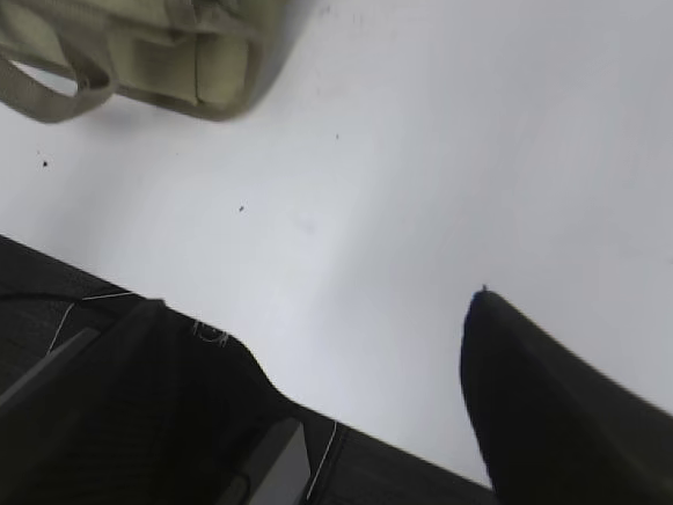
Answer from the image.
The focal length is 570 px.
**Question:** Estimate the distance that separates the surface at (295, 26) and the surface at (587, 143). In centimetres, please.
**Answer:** 22.5 centimetres

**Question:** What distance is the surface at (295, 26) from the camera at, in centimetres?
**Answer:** 41.6 centimetres

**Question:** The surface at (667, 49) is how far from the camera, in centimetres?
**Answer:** 39.6 centimetres

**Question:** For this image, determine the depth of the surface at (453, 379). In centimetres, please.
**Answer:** 40.0 centimetres

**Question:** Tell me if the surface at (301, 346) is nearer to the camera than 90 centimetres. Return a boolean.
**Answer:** true

